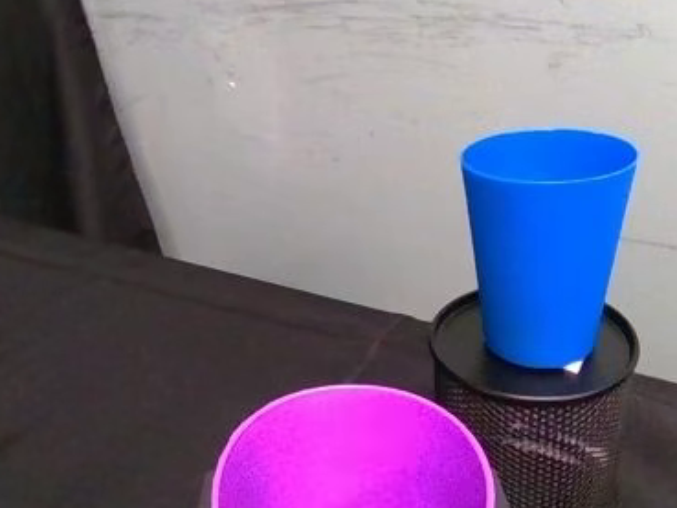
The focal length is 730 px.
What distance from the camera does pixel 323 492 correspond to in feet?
0.546

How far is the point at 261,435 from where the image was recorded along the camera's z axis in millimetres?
155

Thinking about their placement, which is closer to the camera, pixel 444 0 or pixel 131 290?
pixel 131 290

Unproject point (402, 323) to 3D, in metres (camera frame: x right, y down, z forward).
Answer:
(0.044, 0.048, 0.501)

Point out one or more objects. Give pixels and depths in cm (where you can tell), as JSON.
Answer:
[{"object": "black mesh pen holder", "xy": [547, 433]}, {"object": "blue cup", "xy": [547, 250], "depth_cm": 26.1}]

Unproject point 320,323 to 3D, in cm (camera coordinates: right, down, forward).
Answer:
(-1.3, 4.9, 51.2)

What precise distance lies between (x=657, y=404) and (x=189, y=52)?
690 millimetres

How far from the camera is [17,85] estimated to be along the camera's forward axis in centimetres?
83.6

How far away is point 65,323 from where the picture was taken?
0.538 meters

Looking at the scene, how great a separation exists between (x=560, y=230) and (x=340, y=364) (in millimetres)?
238

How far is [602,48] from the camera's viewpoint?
2.043 feet

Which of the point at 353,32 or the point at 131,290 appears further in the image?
the point at 353,32

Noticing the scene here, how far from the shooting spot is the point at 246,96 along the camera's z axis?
34.20 inches

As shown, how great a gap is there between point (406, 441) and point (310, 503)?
0.027m

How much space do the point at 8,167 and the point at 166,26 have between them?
0.260 m

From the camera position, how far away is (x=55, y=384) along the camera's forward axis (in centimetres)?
47.1

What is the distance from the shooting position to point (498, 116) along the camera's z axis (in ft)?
2.303

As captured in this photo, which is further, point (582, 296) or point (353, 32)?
point (353, 32)
